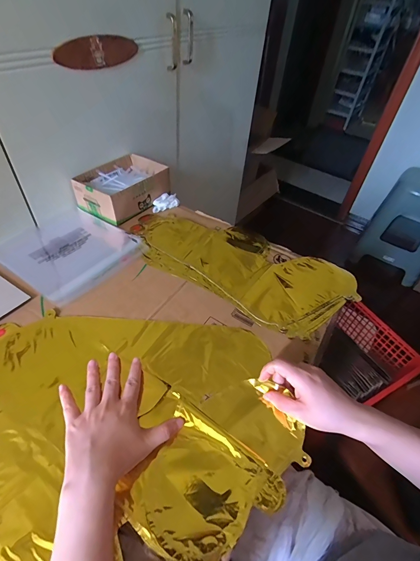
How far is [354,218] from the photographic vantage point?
7.424 feet

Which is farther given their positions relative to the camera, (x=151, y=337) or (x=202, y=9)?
(x=202, y=9)

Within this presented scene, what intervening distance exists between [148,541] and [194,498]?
0.183 ft

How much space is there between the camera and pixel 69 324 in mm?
448

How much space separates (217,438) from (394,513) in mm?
509

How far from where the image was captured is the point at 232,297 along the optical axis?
0.52 meters

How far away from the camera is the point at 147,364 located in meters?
0.41

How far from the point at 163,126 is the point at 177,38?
203 mm

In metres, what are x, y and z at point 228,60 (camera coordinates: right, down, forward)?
(0.075, -0.893, 1.193)

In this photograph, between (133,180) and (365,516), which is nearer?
(365,516)

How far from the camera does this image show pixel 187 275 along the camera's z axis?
543 millimetres

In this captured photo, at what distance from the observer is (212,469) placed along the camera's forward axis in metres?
0.33

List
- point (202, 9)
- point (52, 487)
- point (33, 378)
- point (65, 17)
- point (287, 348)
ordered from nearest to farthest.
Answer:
point (52, 487), point (33, 378), point (287, 348), point (65, 17), point (202, 9)

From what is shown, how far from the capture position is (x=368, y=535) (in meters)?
0.42

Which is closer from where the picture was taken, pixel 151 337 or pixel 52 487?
pixel 52 487

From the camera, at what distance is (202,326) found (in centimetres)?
46.3

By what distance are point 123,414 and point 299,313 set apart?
1.055 feet

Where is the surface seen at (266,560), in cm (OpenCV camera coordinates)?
(8.2, 40.3, 42.4)

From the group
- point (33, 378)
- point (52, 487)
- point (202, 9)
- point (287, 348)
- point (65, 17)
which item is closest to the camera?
point (52, 487)

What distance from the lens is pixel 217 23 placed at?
113.1 centimetres

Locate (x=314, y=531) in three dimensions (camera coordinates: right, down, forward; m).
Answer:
(0.153, 0.368, 0.431)

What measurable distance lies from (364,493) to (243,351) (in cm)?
46.9

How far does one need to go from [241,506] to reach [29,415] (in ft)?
0.88
